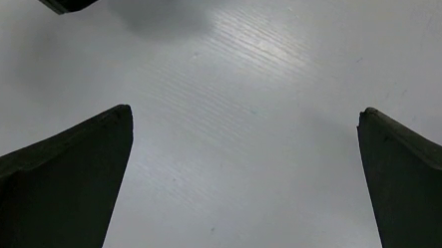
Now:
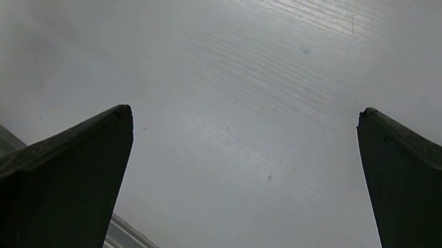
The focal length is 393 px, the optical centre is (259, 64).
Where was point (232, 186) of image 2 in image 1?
[176, 237]
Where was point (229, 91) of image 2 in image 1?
[178, 144]
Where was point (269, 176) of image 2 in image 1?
[213, 228]
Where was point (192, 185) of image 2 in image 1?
[134, 235]
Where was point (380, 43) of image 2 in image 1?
[321, 109]
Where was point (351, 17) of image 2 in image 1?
[296, 84]
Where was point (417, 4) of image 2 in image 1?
[354, 77]
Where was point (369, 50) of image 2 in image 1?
[311, 115]
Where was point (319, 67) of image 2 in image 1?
[265, 127]
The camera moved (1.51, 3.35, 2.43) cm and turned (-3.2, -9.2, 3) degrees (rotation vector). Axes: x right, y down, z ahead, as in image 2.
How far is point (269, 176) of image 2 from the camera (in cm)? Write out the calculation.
Same point in image 1: (213, 228)
Lens distortion: small
Without the rotation = (213, 228) rotated by (3.2, 9.2, -3) degrees = (284, 203)
Disparity in y = 203 - 176 = 27 px
Pixels from centre = 203 - 64 = 139 px
Depth = (focal length * move down - pixels from centre * move ahead) / disparity = (393 * 3.35 - 139 * 2.43) / 27 = (1316.55 - 337.77) / 27 = 978.78 / 27 = 36.3 cm
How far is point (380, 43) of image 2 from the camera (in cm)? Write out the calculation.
Same point in image 1: (321, 109)
Lens distortion: small
Without the rotation = (321, 109) rotated by (3.2, 9.2, -3) degrees = (389, 83)
Disparity in y = 83 - 43 = 40 px
Pixels from centre = 83 - 64 = 19 px
Depth = (focal length * move down - pixels from centre * move ahead) / disparity = (393 * 3.35 - 19 * 2.43) / 40 = (1316.55 - 46.17) / 40 = 1270.38 / 40 = 31.8 cm
